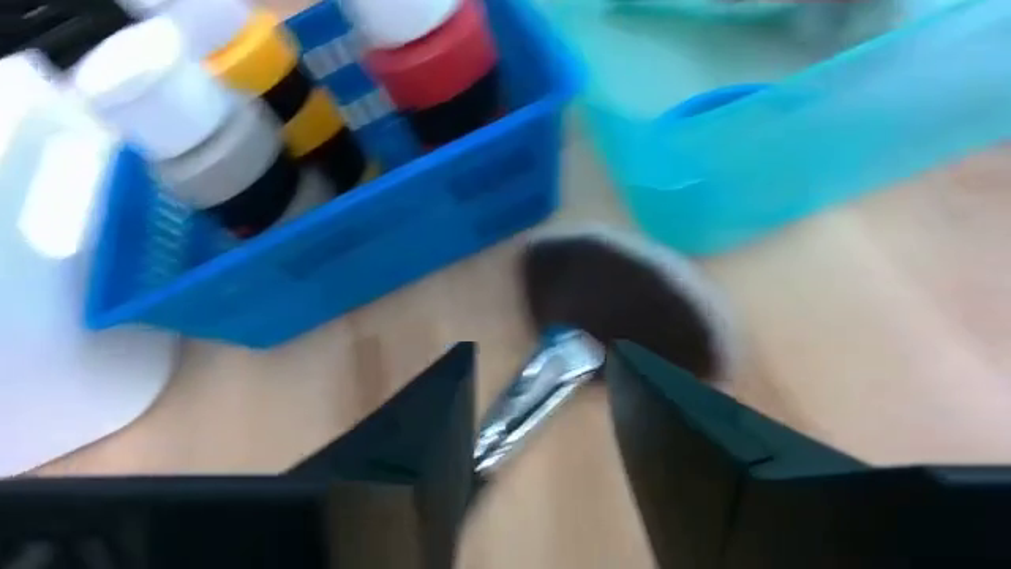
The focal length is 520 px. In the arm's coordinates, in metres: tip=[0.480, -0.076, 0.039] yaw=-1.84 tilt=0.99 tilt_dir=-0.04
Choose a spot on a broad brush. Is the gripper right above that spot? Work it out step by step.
Broad brush: pixel (556, 375)
Spot straight below the gripper: (593, 431)
Gap right in the picture ≈ -0.009 m
Gap up in the picture ≈ 0.016 m
Picture right, in the arm's axes = (cos(yaw), sin(yaw)) = (cos(-1.84), sin(-1.84)) = (-0.266, -0.964)
Picture up, in the arm's axes = (-sin(yaw), cos(yaw)) = (0.964, -0.266)
Move = gap right * picture right + gap up * picture up = -0.009 * (-0.266, -0.964) + 0.016 * (0.964, -0.266) = (0.018, 0.004) m
Target = tip + move = (0.480, -0.076) + (0.018, 0.004) = (0.498, -0.072) m
Distance to move = sqrt(0.018^2 + 0.004^2) = 0.018 m
Lined up (within 0.02 m)? 0.018 < 0.02, so yes
